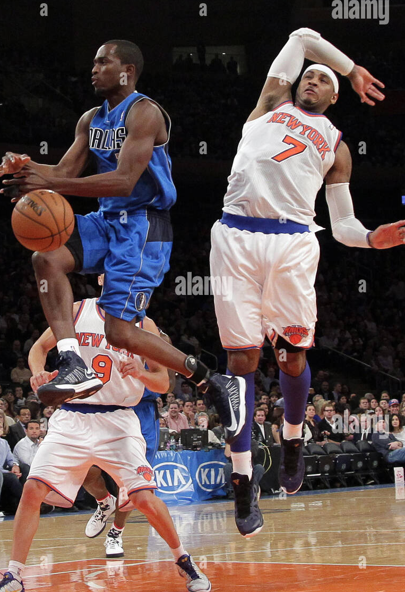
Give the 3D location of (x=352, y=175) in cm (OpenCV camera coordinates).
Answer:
(431, -346, 2478)

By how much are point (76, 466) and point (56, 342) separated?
1.00 meters

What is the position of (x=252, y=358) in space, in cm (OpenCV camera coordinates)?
(32, 39, 538)

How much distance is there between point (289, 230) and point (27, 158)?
1.74 m

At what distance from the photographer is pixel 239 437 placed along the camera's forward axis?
17.5ft

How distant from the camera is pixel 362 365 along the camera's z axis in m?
21.8

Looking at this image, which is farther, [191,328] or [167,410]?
[191,328]

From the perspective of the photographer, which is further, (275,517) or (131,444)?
(275,517)

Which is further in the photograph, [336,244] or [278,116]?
[336,244]

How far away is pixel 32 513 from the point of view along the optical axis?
5.47 m

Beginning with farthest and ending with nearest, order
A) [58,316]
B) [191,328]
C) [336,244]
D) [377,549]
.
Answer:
1. [336,244]
2. [191,328]
3. [377,549]
4. [58,316]

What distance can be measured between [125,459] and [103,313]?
132 centimetres

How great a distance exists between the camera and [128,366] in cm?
593

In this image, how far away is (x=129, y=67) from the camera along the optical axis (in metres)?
5.36

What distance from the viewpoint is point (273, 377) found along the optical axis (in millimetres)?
18797

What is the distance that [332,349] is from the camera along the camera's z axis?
70.7ft

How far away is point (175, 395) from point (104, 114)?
38.3ft

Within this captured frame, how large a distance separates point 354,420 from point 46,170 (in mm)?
11748

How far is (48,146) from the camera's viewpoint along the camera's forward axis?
68.5 ft

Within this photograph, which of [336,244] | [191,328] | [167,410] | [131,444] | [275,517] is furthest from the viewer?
[336,244]

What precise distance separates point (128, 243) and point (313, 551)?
367 cm

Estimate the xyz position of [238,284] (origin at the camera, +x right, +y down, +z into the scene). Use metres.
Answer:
(0.22, -0.07, 5.36)

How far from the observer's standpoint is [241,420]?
5.16 metres
